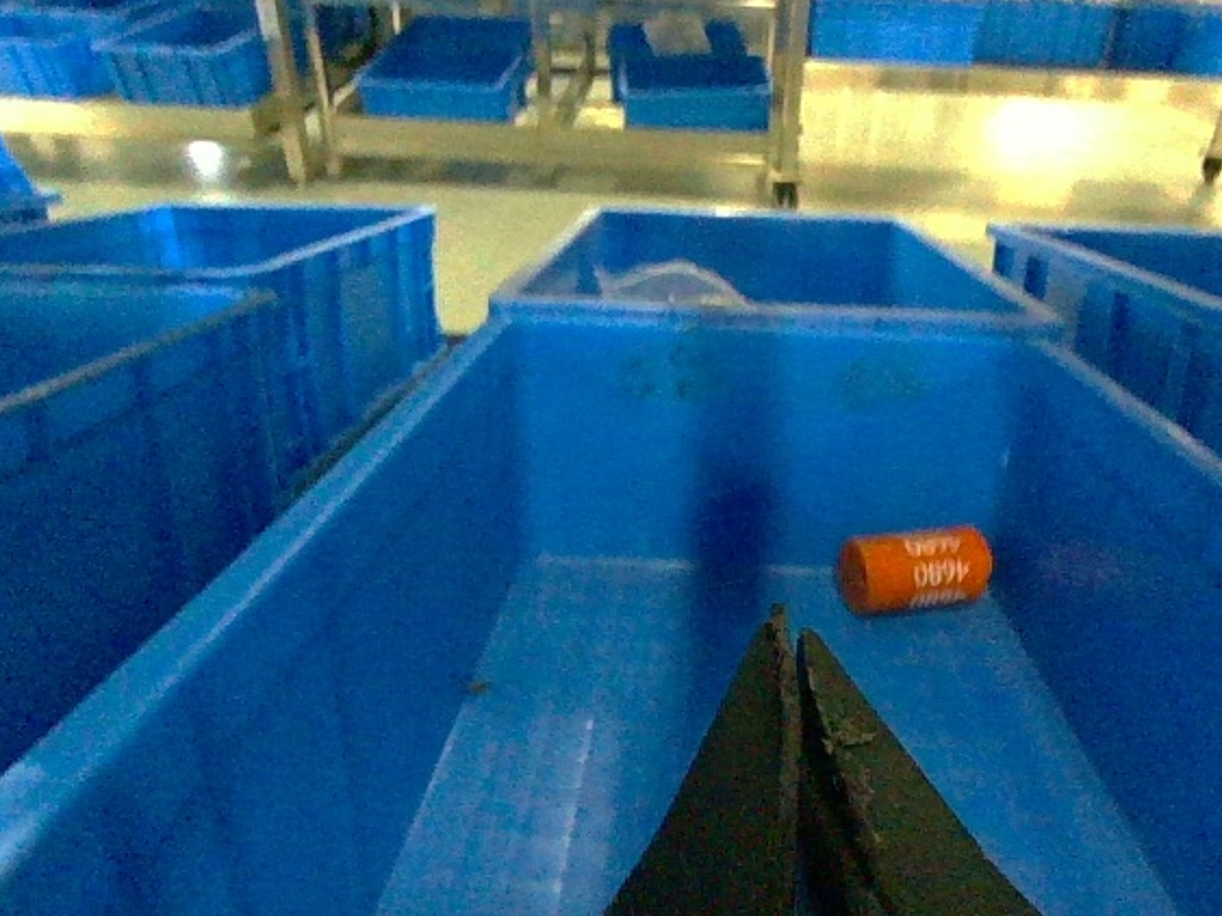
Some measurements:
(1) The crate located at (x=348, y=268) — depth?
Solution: About 28.9 inches
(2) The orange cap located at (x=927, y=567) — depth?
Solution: About 19.4 inches
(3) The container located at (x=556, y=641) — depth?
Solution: About 18.6 inches
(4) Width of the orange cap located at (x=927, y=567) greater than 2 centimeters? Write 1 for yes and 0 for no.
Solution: 1
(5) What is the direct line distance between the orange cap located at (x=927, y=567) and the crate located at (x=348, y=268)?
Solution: About 20.9 inches
